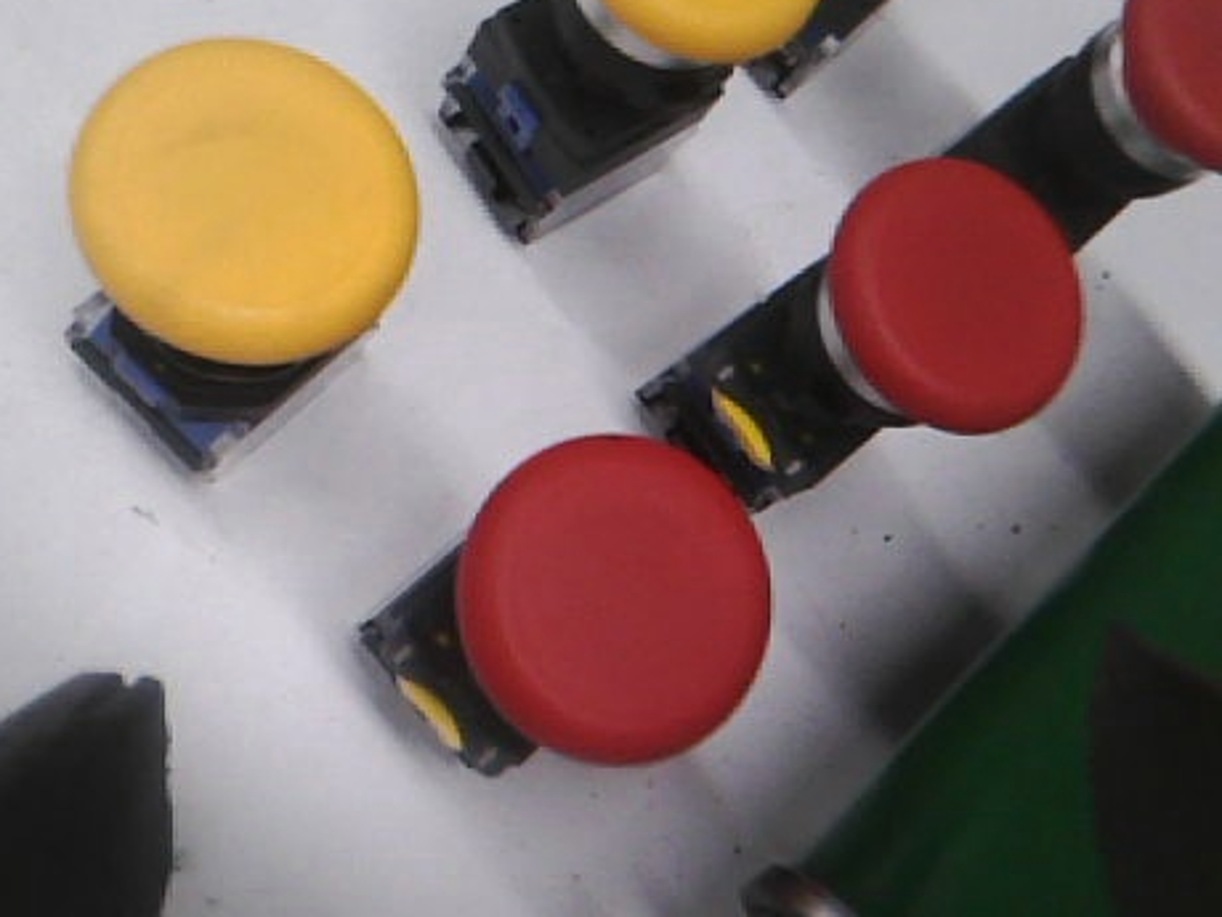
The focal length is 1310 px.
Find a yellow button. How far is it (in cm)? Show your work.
Position in the image: (245, 205)
Opposite edges: (73, 202), (415, 202)
Size in pixels = 415 − 73 = 342 px
True size ≈ 3.7 cm
Distance = focal length × true size ÷ size in pixels = 1310 × 3.7 ÷ 342 = 14.2 cm
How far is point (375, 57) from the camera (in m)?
0.24
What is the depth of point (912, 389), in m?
0.17
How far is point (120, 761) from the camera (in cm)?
10.6
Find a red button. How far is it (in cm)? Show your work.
Position in the image: (612, 578)
Opposite edges: (613, 437), (613, 761)
Size in pixels = 761 − 437 = 324 px
True size ≈ 3.8 cm
Distance = focal length × true size ÷ size in pixels = 1310 × 3.8 ÷ 324 = 15.4 cm
